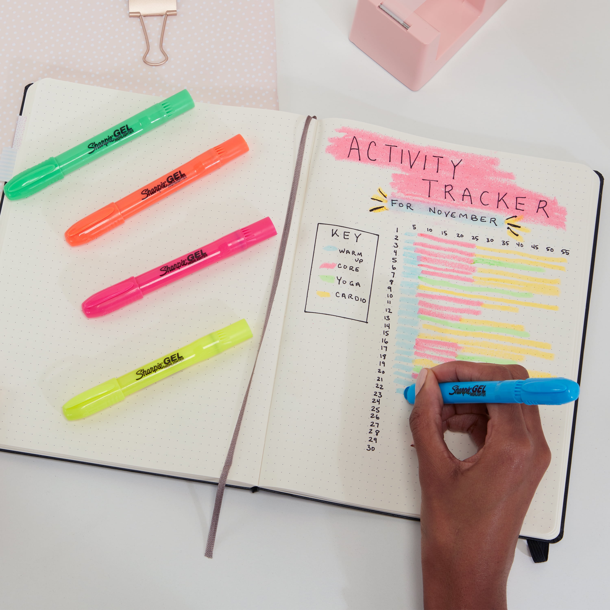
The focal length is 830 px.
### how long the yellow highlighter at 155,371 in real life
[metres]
Approximately 0.13 m.

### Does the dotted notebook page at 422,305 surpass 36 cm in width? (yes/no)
No.

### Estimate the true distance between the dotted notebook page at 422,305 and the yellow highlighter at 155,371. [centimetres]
Approximately 18 cm.

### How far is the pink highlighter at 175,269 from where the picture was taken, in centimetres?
Approximately 53 cm.

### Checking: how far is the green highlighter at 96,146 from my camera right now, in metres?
Approximately 0.55 m.

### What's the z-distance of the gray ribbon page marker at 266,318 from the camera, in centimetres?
Approximately 53 cm.

